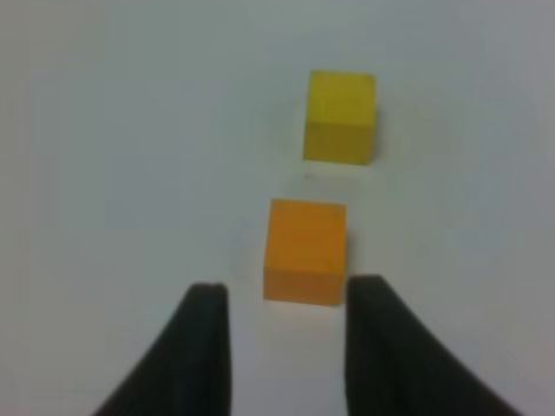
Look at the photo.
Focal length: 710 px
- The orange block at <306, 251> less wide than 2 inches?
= yep
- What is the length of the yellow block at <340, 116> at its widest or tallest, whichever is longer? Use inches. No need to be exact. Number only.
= 2
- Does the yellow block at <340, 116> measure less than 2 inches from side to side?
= yep
